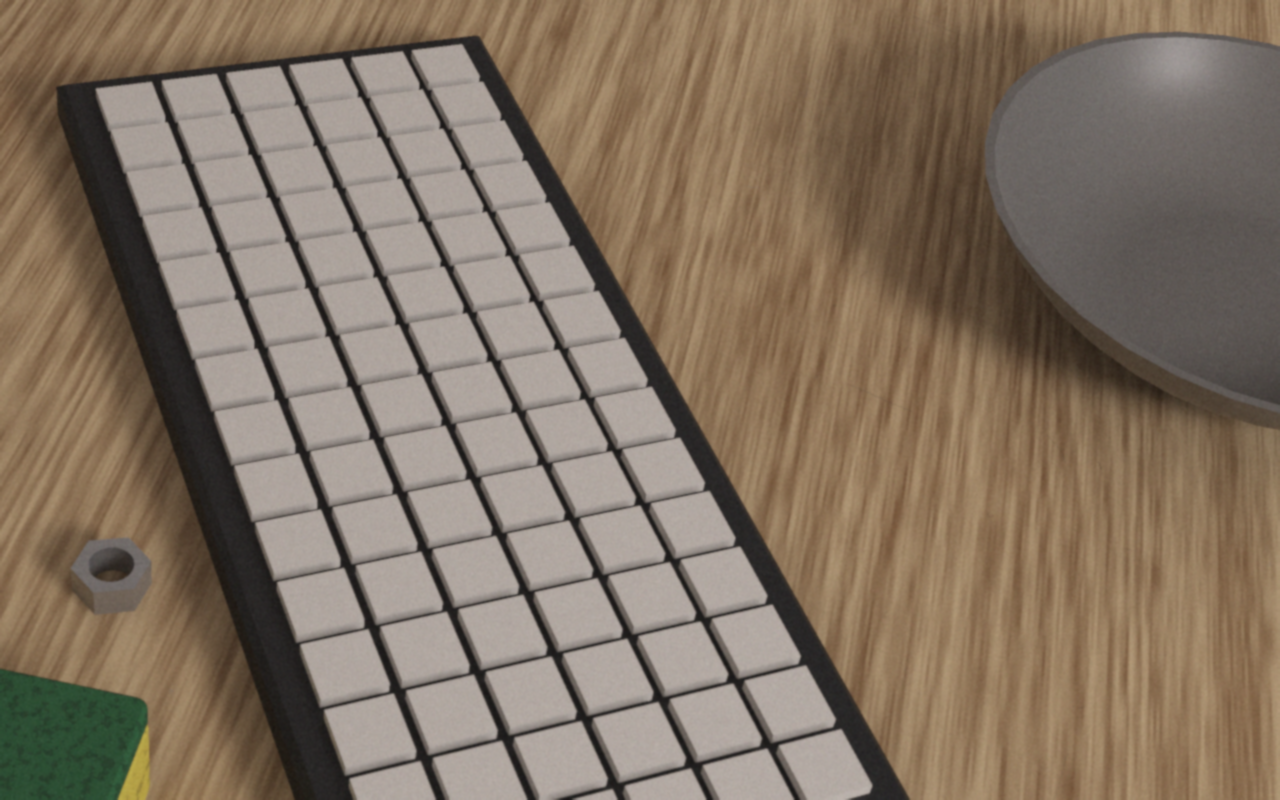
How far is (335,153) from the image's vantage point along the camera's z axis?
611 mm

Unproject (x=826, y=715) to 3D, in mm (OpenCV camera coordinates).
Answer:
(43, 73, 495)

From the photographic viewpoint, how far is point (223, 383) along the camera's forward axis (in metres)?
0.541

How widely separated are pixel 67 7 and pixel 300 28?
0.072 metres

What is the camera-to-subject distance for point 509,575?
0.510 meters

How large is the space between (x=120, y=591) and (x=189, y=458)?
0.041m

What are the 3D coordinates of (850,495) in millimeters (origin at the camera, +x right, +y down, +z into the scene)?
(56, 25, 569)

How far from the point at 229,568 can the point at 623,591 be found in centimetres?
9.3

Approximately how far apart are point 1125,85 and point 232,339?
298 mm

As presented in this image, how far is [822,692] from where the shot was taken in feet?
1.651

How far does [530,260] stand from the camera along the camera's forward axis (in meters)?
0.591

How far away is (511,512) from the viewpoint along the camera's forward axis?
0.525 meters

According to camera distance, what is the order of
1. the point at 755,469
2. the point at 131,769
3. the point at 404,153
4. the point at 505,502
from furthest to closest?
the point at 404,153 > the point at 755,469 > the point at 505,502 > the point at 131,769

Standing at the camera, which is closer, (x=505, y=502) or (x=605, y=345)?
(x=505, y=502)

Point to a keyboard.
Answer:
[445,448]

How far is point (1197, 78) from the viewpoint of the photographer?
0.684 metres

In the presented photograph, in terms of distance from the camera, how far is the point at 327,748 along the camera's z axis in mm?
472

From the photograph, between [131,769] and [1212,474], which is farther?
[1212,474]
